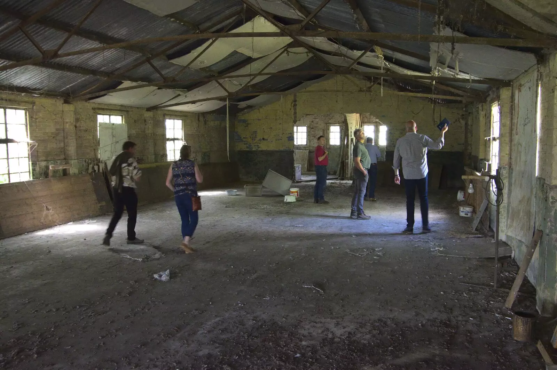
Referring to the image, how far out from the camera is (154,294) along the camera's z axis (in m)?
4.16

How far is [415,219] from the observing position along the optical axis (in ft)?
25.8

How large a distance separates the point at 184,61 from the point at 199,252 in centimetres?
461

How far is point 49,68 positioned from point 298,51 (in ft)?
18.0

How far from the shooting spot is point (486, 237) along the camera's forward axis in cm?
620

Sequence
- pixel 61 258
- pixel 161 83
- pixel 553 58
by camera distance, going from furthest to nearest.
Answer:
pixel 161 83 > pixel 61 258 > pixel 553 58

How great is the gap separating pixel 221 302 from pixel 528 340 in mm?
2670

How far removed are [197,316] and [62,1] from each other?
4.19 meters

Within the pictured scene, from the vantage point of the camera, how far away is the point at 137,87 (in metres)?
8.40

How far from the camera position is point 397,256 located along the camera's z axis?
17.5ft

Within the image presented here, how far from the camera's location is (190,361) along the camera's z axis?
2889mm

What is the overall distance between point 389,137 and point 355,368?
1189 cm

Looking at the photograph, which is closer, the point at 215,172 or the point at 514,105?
the point at 514,105

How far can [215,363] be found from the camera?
2863mm

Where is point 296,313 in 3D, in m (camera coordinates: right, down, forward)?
(0.17, 1.20, 3.66)

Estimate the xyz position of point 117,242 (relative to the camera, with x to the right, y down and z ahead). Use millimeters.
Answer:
(-2551, 920, 6258)

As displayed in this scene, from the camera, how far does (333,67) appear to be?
28.9ft

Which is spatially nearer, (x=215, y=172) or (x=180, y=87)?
(x=180, y=87)

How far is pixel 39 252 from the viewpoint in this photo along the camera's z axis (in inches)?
229

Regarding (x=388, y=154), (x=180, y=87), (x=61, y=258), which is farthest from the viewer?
(x=388, y=154)

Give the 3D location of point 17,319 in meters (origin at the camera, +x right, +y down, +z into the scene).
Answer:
(-2.40, 1.24, 3.63)

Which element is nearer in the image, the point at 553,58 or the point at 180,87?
the point at 553,58

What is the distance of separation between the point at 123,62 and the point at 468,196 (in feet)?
24.8
